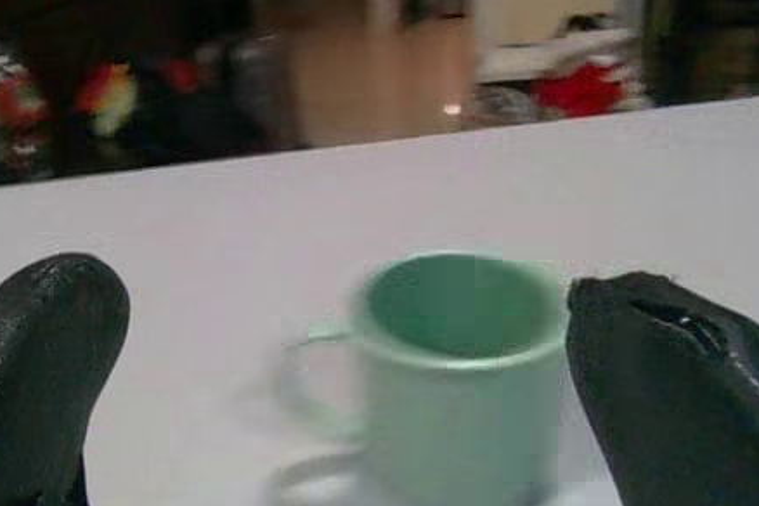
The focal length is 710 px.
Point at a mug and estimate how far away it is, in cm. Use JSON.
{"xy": [454, 378], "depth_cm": 26.7}
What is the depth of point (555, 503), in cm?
27.1
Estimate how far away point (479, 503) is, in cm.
27.2
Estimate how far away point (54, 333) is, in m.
0.078
